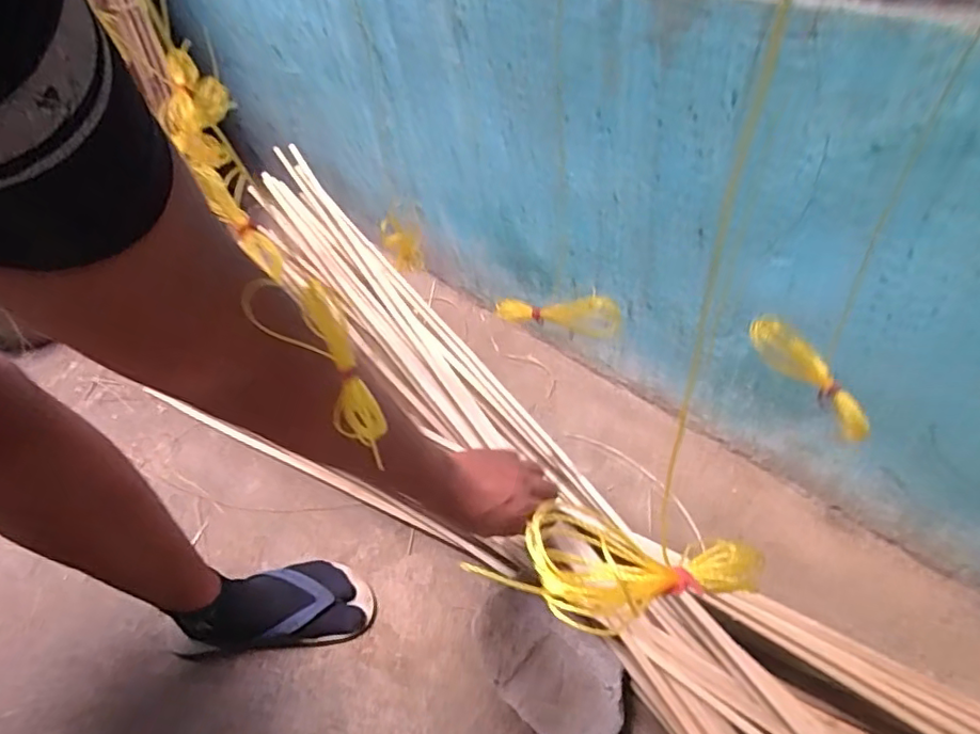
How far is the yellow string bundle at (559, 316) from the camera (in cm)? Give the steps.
Endpoints: (496, 302), (622, 321)
Actual span ≈ 9.4 cm
Span in pixels = √((622 − 496)² + (321 − 302)²) = 127 px
Focal length ≈ 610 px
Distance from the camera = focal length × actual span / span in pixels = 610 × 9.4 / 127 = 45.1 cm
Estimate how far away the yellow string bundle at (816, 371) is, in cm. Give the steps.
Endpoints: (753, 321), (870, 431)
Actual span ≈ 9.4 cm
Span in pixels = √((870 − 753)² + (431 − 321)²) = 161 px
Distance from the camera = focal length × actual span / span in pixels = 610 × 9.4 / 161 = 35.6 cm
